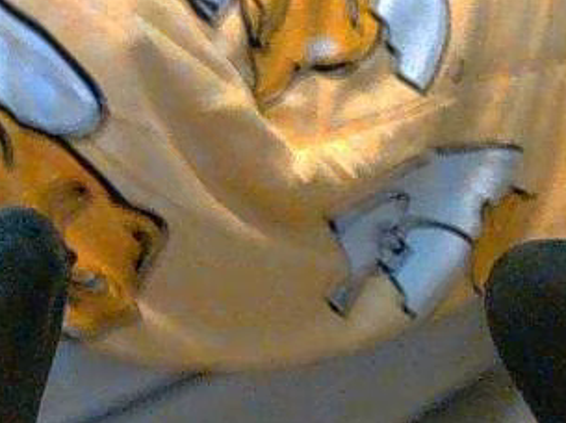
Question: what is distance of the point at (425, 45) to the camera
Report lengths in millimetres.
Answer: approximately 617 millimetres

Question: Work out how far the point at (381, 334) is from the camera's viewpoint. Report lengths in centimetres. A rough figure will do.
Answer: approximately 68 centimetres

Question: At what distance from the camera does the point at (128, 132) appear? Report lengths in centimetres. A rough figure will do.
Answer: approximately 43 centimetres

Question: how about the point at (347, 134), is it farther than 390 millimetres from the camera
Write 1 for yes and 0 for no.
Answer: 1

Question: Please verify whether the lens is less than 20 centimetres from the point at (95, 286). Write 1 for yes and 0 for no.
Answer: 0

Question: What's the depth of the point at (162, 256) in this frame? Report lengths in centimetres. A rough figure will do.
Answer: approximately 46 centimetres

